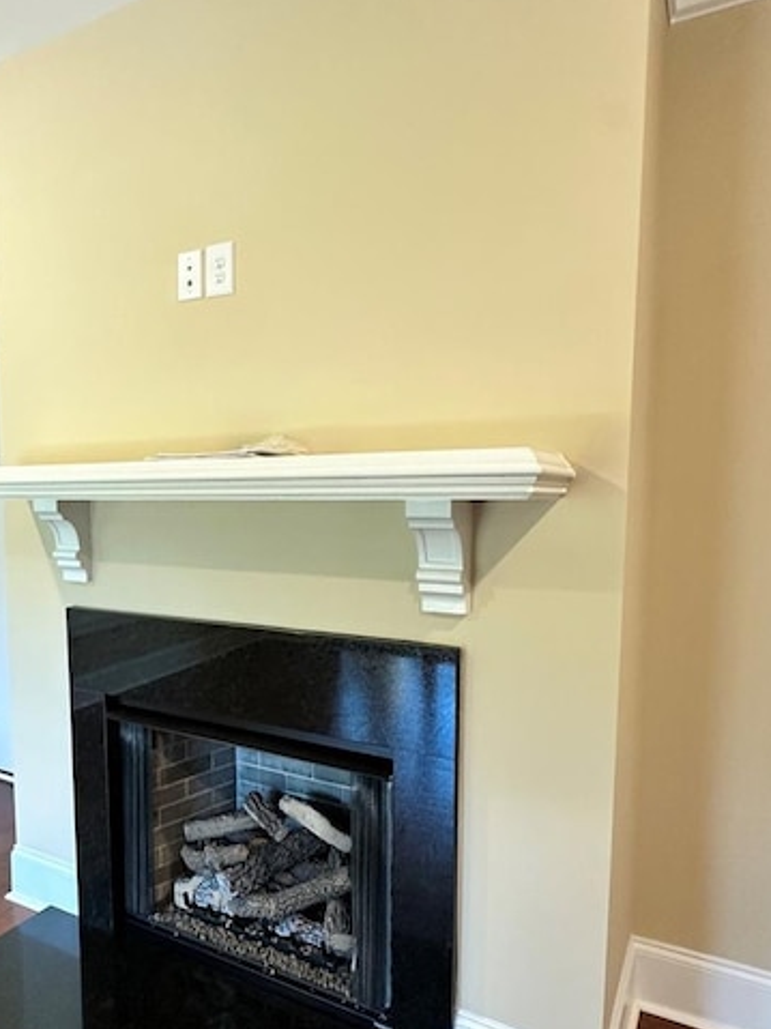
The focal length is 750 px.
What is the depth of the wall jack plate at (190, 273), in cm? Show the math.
Endpoints: (190, 250), (190, 301)
Real span ~ 12.1 cm
Span in pixels = 301 - 250 = 51 px
Depth = focal length * real span / span in pixels = 750 * 12.1 / 51 = 177.9 cm
